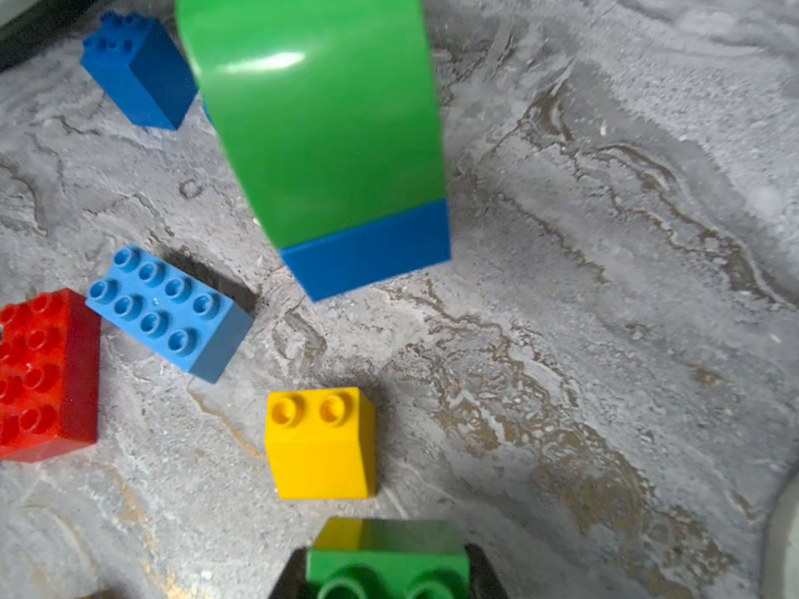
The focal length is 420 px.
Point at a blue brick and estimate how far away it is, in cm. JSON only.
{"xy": [190, 323], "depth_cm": 16.9}
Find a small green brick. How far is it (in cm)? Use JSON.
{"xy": [386, 571], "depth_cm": 8.2}
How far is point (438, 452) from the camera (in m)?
0.155
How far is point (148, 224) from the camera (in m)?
0.217
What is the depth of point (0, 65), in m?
0.280
